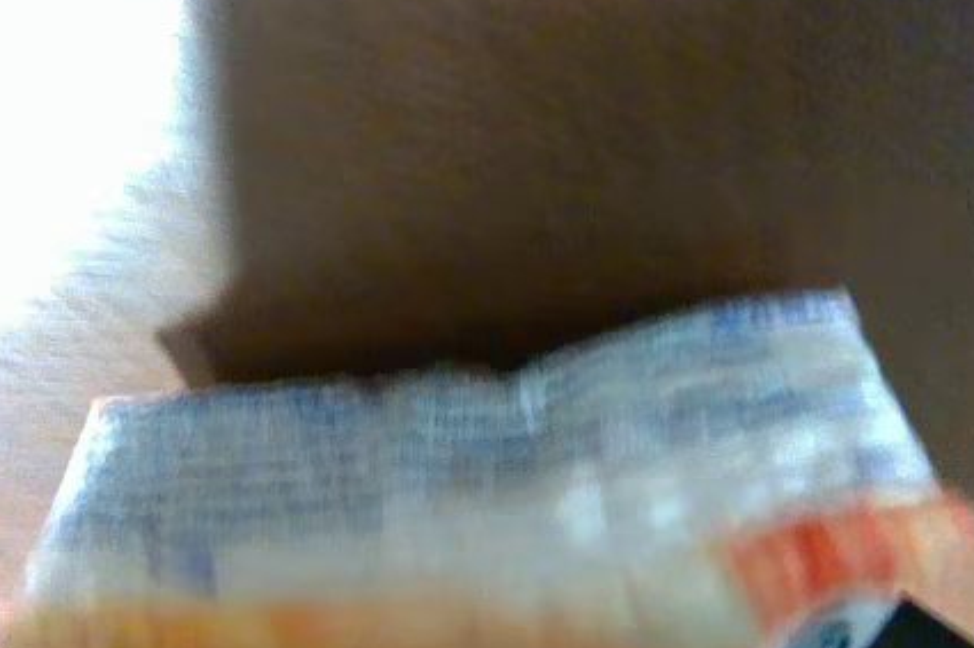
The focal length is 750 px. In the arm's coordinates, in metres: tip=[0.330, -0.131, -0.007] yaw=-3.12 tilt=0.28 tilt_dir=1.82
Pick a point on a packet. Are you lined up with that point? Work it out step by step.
Packet: pixel (619, 532)
Where the gripper would land: (487, 528)
Offset right in the picture ≈ 0.010 m
Offset up in the picture ≈ 0.034 m
Picture right, in the arm's axes = (cos(yaw), sin(yaw)) = (cos(-3.12), sin(-3.12)) = (-1.000, -0.022)
Picture up, in the arm's axes = (-sin(yaw), cos(yaw)) = (0.022, -1.000)
Move = offset right · picture right + offset up · picture up = 0.010 · (-1.000, -0.022) + 0.034 · (0.022, -1.000) = (-0.009, -0.034) m
New position = tip + move = (0.330, -0.131) + (-0.009, -0.034) = (0.321, -0.165) m
Length of the move = √((-0.009)² + (-0.034)²) = 0.035 m
Lined up (within 0.02 m)? 0.035 ≥ 0.02, so no
